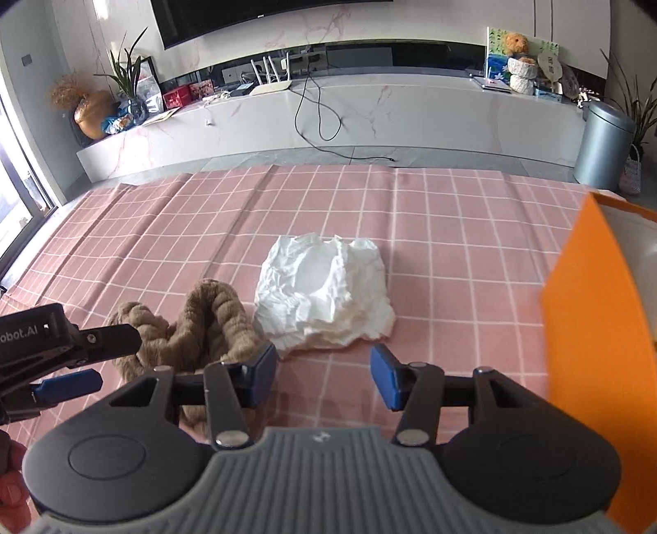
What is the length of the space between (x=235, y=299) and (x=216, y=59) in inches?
71.74

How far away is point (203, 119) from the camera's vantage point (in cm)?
144.8

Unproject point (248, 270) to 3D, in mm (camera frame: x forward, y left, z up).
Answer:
(308, 76, 11)

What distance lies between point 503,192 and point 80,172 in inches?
120.92

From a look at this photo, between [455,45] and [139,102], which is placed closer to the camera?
[455,45]

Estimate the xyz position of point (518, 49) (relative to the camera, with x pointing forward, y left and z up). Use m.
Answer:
(0.905, -0.891, 1.064)

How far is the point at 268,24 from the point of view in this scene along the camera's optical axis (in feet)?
3.884

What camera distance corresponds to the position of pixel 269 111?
1.356 meters

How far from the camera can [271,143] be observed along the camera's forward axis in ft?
4.901

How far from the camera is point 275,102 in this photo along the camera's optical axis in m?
1.311

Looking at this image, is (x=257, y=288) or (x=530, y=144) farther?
(x=530, y=144)

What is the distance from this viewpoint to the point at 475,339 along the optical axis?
0.716 feet

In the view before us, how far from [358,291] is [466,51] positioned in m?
1.590

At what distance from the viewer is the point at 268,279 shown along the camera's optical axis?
261mm

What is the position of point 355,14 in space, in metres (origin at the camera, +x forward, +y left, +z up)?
(1.084, -0.155, 1.286)

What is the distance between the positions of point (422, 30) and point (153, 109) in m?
1.706

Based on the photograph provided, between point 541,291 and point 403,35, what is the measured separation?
150.4 cm

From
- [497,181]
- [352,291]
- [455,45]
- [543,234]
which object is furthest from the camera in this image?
[455,45]

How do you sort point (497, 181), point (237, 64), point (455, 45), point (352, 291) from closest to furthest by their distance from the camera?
1. point (352, 291)
2. point (497, 181)
3. point (455, 45)
4. point (237, 64)

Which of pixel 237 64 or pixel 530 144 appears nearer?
pixel 530 144

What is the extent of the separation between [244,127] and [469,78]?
1186 mm

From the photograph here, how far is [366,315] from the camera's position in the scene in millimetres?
240

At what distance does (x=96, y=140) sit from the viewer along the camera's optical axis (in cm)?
175.2
